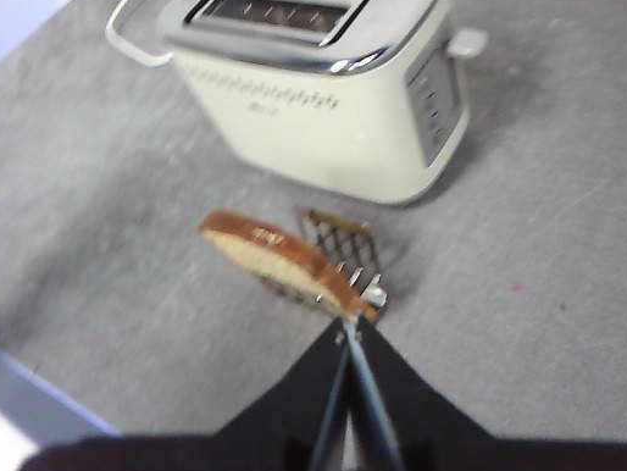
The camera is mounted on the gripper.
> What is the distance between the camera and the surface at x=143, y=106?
74.6 centimeters
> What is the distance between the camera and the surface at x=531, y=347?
40.7 centimeters
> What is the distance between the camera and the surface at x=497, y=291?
44.0 centimeters
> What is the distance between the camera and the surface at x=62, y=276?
60.7 centimeters
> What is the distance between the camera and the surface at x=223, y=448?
5.8 centimeters
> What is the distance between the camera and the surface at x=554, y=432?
37.0 centimeters
